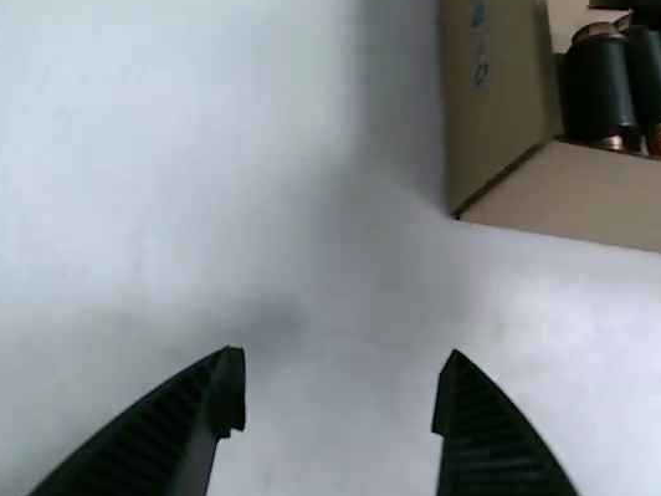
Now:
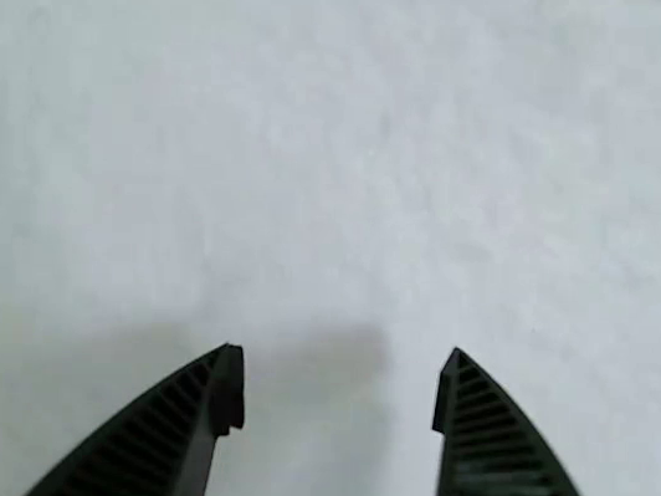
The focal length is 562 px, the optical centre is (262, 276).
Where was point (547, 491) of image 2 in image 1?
on the gripper
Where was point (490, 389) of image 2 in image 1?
on the gripper
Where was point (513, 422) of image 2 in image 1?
on the gripper
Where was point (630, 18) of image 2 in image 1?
hidden
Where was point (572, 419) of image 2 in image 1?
out of view
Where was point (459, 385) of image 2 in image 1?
on the gripper
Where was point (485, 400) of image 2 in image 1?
on the gripper
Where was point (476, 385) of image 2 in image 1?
on the gripper
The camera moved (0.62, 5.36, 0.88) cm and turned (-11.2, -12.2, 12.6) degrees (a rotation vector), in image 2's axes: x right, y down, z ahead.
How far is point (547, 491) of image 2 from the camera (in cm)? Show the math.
Match in image 1: it moves with the camera, so can't triangulate
Depth by eye ≈ 8.5 cm
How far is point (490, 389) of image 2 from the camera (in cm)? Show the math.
Match in image 1: it moves with the camera, so can't triangulate
Depth by eye ≈ 11.1 cm
